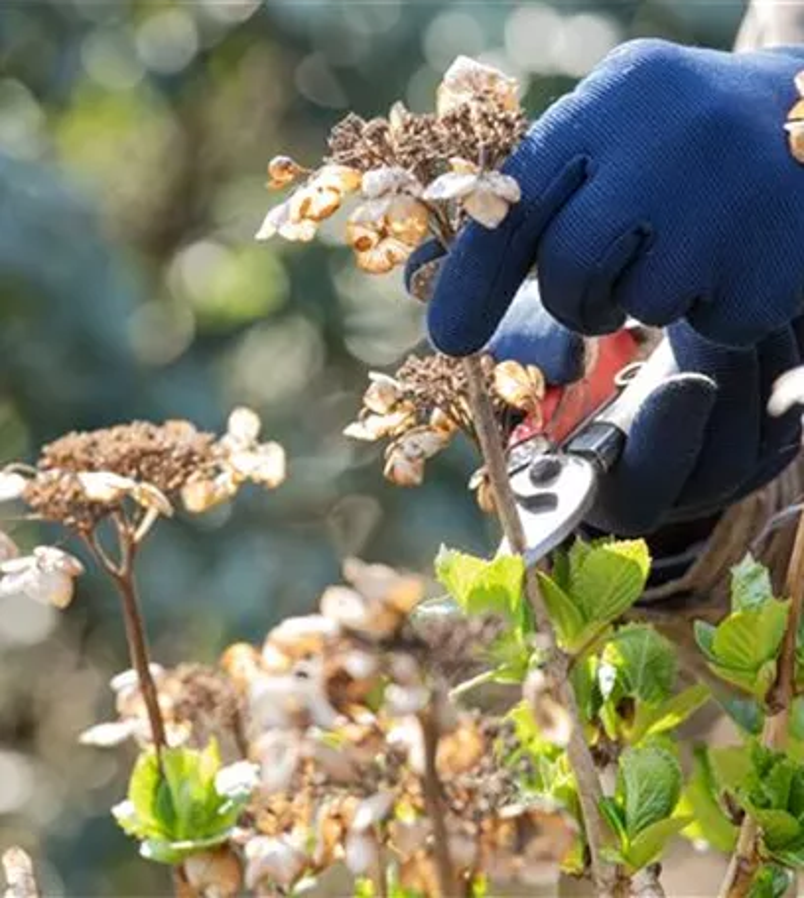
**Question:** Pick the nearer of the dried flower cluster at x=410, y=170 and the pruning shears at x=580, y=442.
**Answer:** the dried flower cluster

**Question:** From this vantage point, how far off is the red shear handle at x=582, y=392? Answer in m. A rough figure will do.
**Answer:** approx. 1.4 metres

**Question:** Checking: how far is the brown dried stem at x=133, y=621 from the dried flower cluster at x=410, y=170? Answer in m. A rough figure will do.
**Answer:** approx. 0.2 metres

